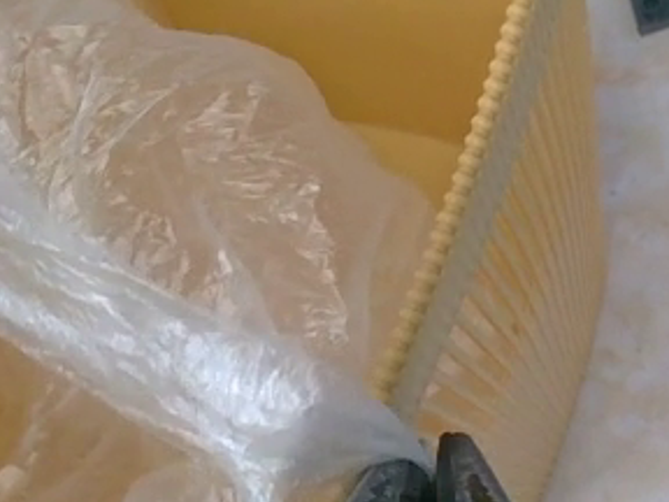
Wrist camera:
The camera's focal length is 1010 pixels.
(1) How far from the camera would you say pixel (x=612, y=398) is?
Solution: ~41.4 centimetres
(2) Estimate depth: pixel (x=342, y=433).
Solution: ~13.9 centimetres
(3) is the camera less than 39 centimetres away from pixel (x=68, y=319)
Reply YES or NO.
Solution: YES
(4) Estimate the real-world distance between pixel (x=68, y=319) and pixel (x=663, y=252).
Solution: ~30.5 centimetres
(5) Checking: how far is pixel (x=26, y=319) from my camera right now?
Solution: ~19.1 centimetres
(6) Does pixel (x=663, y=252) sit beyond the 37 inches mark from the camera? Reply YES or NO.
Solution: NO
